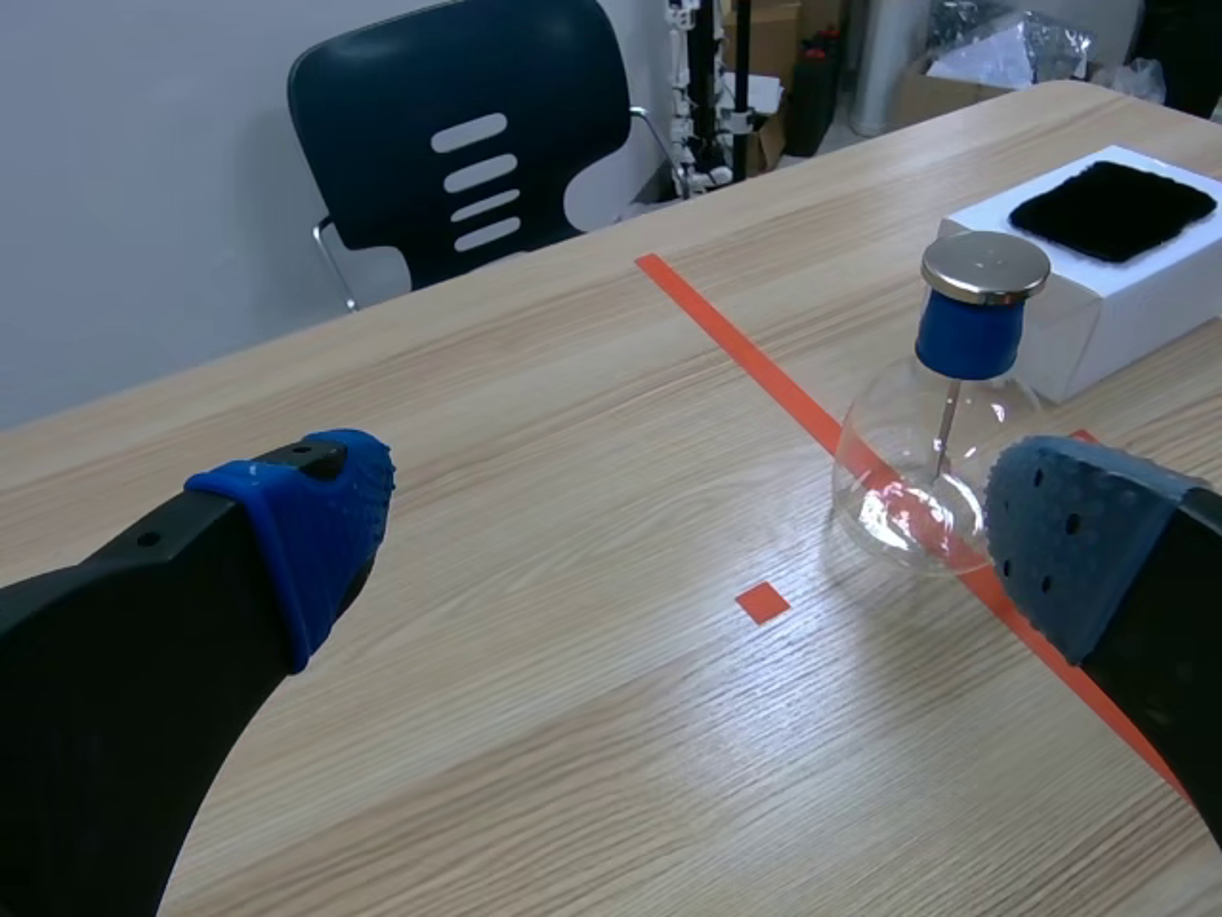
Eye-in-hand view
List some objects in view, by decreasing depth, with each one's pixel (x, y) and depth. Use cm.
- cardboard box: [766, 149]; 221.7 cm
- cardboard box: [776, 29]; 214.1 cm
- cardboard box: [921, 96]; 209.9 cm
- clear plastic bag: [991, 42]; 206.3 cm
- clear plastic bag: [1142, 79]; 200.4 cm
- dark blue chair: [453, 136]; 98.2 cm
- black foam pad: [1112, 213]; 43.2 cm
- white box: [1093, 319]; 40.2 cm
- glass jar: [917, 451]; 33.0 cm

